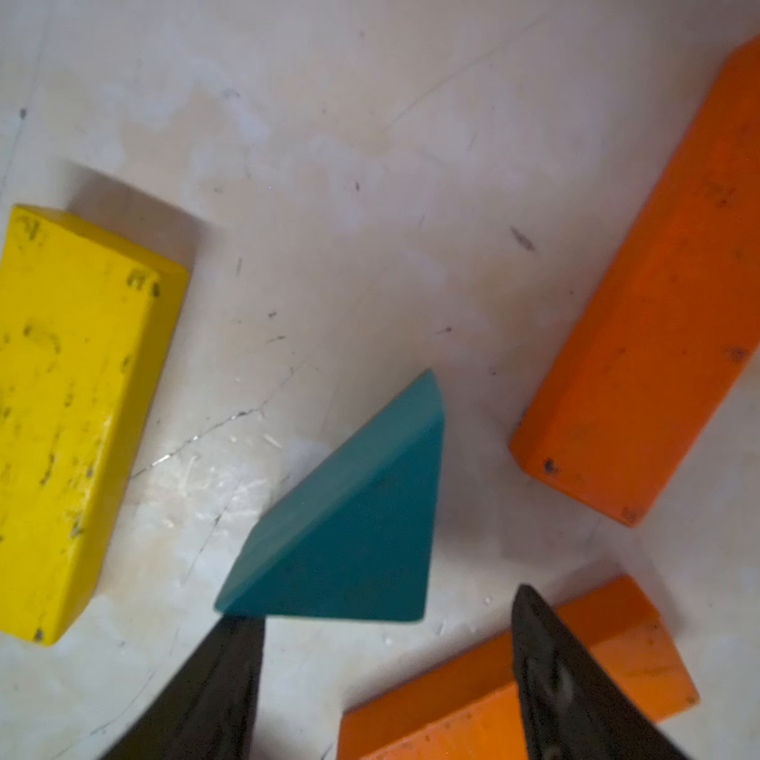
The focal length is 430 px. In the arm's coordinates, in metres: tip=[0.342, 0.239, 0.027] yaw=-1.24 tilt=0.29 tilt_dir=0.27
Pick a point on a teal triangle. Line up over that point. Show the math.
Teal triangle: at (348, 520)
Going straight down, the gripper lands at: (378, 570)
Error right in the picture: about -0.006 m
Error up in the picture: about 0.029 m
Picture right, in the arm's axes = (cos(yaw), sin(yaw)) = (cos(-1.24), sin(-1.24)) = (0.325, -0.946)
Picture up, in the arm's axes = (-sin(yaw), cos(yaw)) = (0.946, 0.325)
Move = error right * picture right + error up * picture up = -0.006 * (0.325, -0.946) + 0.029 * (0.946, 0.325) = (0.025, 0.015) m
Target = tip + move = (0.342, 0.239) + (0.025, 0.015) = (0.367, 0.254) m
Length of the move = sqrt(0.025^2 + 0.015^2) = 0.029 m
Lined up before the move (within 0.02 m)? 0.029 >= 0.02, so no
